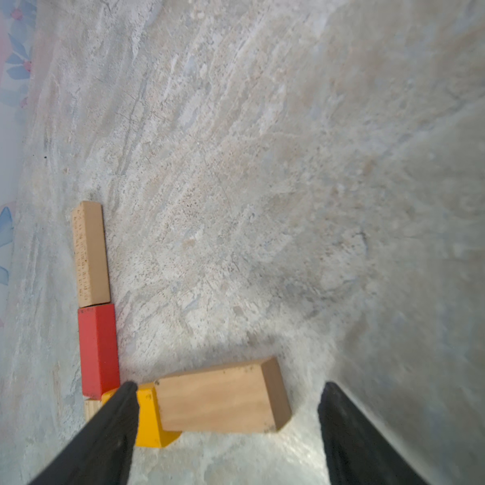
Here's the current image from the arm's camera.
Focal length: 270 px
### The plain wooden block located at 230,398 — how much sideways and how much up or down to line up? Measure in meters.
That's 0.001 m to the left and 0.022 m down.

